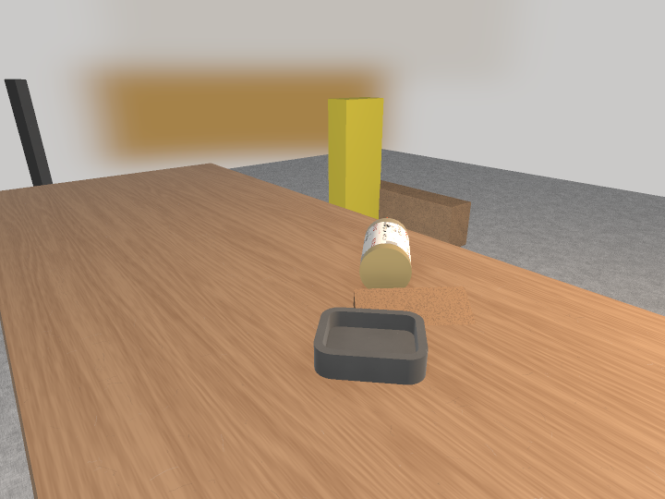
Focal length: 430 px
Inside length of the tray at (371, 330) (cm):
8.4 centimetres
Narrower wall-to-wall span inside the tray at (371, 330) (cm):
6.4 centimetres
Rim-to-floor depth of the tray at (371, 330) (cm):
1.8 centimetres
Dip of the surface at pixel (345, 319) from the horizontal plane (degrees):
90°
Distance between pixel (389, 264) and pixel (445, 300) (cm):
7.5 centimetres
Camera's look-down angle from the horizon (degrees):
22°
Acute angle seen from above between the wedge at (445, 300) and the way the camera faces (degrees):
88°
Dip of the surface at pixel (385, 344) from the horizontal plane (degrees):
0°
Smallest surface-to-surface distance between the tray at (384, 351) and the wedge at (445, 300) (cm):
0.5 centimetres
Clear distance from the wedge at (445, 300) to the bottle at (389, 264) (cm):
1.8 centimetres
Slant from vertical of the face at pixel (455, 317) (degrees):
65°
